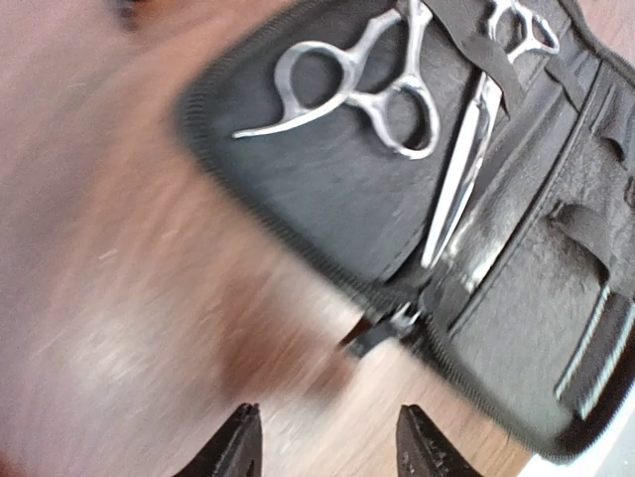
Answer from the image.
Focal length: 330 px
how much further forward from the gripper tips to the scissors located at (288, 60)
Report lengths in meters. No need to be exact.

0.05 meters

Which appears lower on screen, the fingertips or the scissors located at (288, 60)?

The fingertips

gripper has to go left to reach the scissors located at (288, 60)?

Yes

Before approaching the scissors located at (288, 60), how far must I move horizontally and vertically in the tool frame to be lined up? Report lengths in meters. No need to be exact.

0.01 meters left, 0.10 meters up

